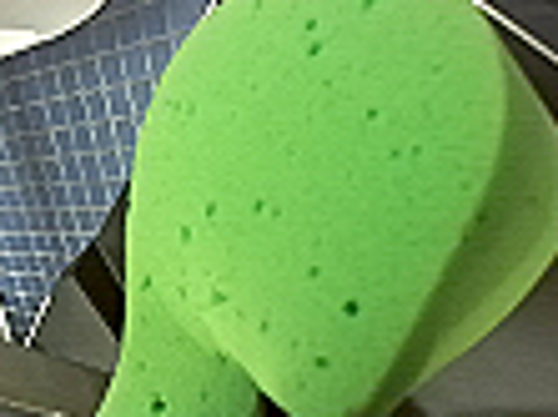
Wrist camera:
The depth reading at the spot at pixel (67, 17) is six hundred forty-three millimetres.
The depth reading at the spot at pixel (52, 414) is two hundred thirty-three millimetres.
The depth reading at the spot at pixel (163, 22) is six hundred eleven millimetres.
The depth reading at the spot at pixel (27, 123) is seven hundred ninety-seven millimetres.
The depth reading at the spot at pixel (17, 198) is eight hundred eighty-three millimetres.
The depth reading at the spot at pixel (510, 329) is two hundred sixty-two millimetres.
